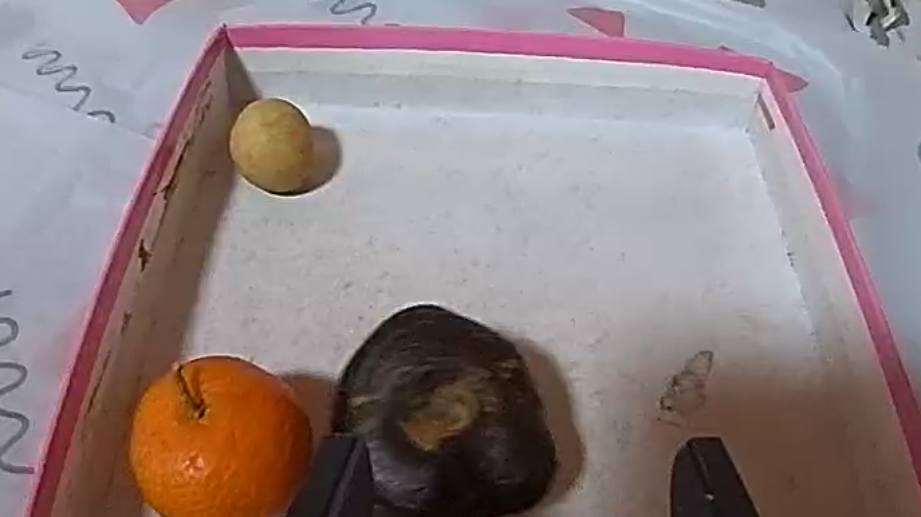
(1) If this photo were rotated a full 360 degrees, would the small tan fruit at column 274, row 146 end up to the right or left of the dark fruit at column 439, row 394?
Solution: Left
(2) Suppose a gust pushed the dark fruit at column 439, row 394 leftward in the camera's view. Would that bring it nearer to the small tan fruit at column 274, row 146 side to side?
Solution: Yes
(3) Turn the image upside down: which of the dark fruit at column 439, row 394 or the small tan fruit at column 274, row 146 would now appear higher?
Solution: The dark fruit
